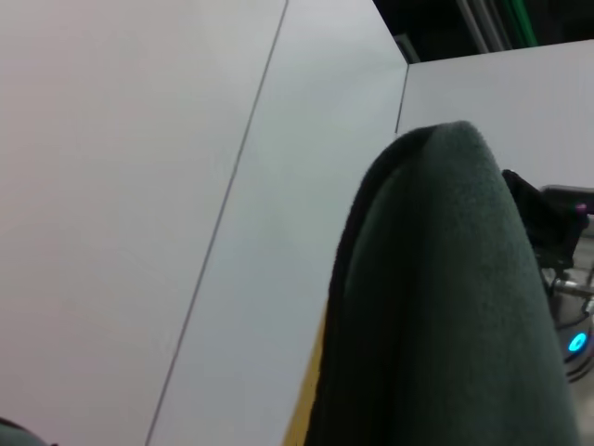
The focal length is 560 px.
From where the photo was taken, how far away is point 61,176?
0.493m

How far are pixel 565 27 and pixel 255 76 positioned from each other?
195.9 cm

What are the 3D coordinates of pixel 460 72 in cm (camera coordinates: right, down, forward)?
(31.2, -28.2, 104.5)

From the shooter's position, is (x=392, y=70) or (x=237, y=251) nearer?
(x=237, y=251)

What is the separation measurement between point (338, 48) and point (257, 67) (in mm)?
218

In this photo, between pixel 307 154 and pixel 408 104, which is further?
pixel 408 104

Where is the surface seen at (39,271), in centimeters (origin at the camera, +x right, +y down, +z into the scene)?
(-20.8, 3.8, 47.2)

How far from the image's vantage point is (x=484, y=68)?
1.026 meters

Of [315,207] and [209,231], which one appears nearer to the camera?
[209,231]

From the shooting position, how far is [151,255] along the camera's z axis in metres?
0.568

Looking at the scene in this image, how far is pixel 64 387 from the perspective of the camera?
1.588 feet

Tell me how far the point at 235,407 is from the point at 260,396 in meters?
0.046

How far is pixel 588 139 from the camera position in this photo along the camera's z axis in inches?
34.94

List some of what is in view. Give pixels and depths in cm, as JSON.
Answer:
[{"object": "green strip", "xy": [523, 21], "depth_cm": 197.3}]

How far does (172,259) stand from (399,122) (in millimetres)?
607

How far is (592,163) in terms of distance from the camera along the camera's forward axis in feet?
2.846

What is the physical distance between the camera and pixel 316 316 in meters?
0.804

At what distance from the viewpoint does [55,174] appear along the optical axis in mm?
488
